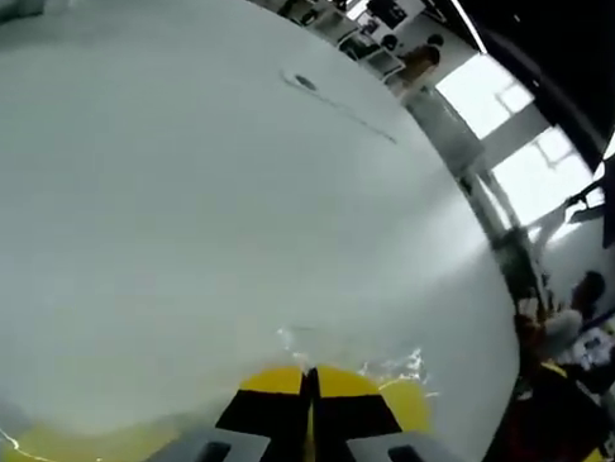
Looking at this photo, what's the depth of point (208, 327)? Roughly is fine. -> Its depth is about 5in.
Need the farther of point (354, 347) and point (387, 38) from the camera. -> Point (387, 38), by depth.
What's the distance to point (506, 193) from the camera position? Roughly is fine. -> It's about 139in away.
Give the 3D distance separating point (400, 70) and point (208, 327). Roughly is fine. -> They're about 143in apart.
Compare point (177, 379) with point (400, 70): which one is closer to the camera? -> Point (177, 379).
How far off is point (387, 38) from point (449, 344)? Roughly is fine. -> 131in or so.
depth from camera for point (449, 344)
Roughly is fine. -> I'd estimate 10in.
